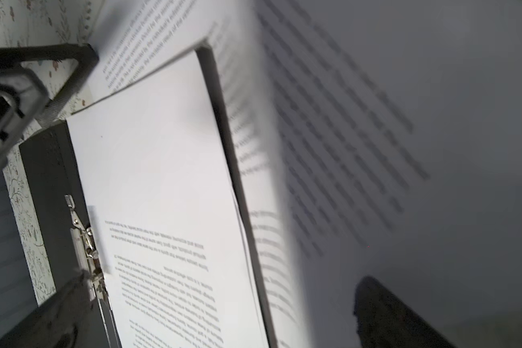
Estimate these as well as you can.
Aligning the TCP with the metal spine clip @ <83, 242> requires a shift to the left.
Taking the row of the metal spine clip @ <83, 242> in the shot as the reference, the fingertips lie below it.
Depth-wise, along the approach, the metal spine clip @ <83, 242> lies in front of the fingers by 15.0 centimetres.
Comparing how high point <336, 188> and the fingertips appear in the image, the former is higher.
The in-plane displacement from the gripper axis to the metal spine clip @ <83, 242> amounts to 14.6 centimetres to the left and 13.3 centimetres down.
